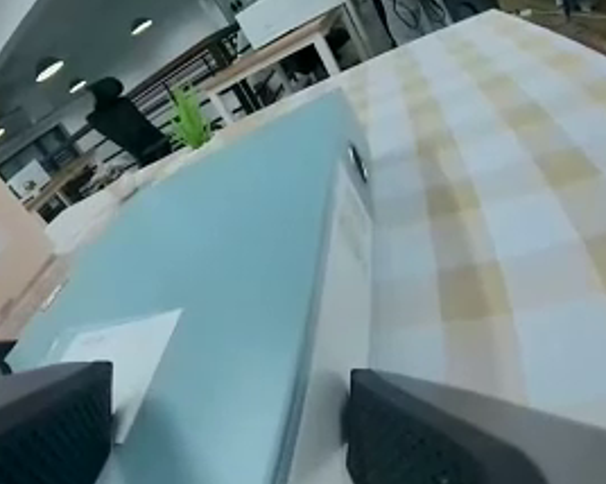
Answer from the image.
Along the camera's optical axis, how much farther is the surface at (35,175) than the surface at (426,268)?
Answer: Around 215.3 cm, I think.
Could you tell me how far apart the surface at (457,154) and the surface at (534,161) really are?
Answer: I'd say 5.5 cm.
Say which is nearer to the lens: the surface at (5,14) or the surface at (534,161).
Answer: I'd say the surface at (534,161).
